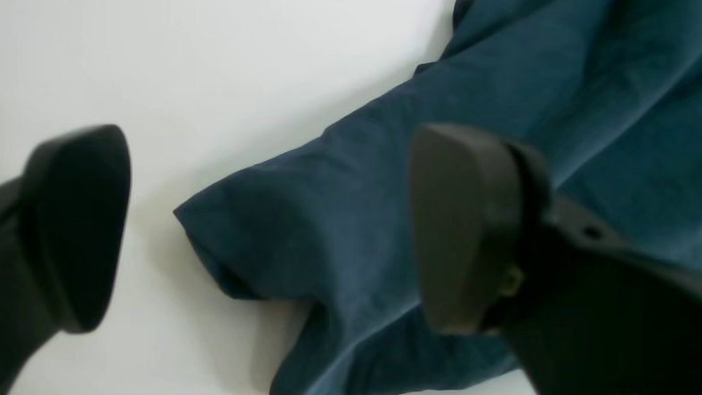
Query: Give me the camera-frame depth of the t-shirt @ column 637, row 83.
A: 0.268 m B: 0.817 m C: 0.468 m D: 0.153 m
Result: A
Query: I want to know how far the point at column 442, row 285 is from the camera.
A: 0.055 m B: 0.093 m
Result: B
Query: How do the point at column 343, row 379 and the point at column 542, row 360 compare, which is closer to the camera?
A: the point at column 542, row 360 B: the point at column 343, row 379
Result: A
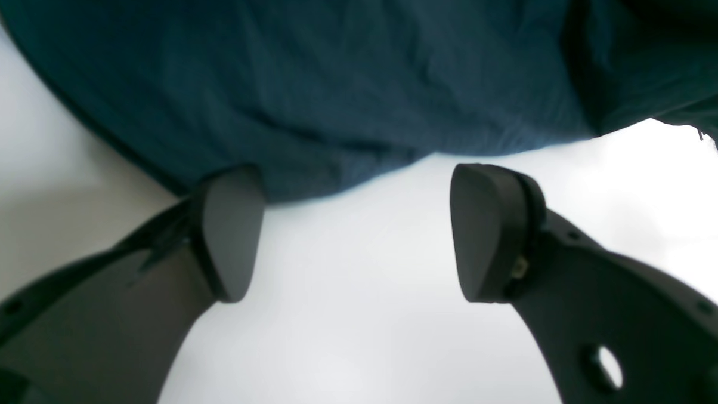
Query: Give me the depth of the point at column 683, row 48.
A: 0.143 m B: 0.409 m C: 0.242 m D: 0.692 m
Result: C
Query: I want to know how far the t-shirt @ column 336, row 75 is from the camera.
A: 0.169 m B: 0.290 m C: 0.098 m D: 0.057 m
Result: A
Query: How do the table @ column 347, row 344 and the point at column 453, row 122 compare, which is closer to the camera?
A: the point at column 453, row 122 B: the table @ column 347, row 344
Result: B
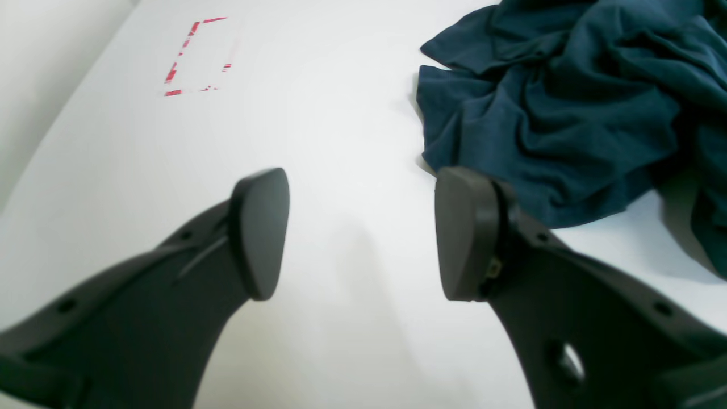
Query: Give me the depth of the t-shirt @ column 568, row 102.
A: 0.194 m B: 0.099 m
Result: A
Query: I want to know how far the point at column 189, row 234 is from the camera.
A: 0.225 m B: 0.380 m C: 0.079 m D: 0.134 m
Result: C
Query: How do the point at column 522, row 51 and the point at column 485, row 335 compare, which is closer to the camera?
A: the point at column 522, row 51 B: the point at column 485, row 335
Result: B
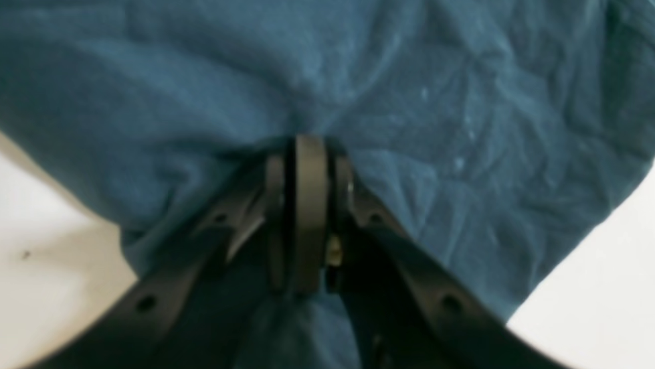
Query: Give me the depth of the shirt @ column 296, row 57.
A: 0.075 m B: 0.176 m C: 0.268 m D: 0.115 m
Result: D
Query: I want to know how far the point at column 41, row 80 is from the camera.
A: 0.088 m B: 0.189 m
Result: A
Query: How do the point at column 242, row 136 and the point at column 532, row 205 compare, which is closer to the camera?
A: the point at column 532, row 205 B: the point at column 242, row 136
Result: B
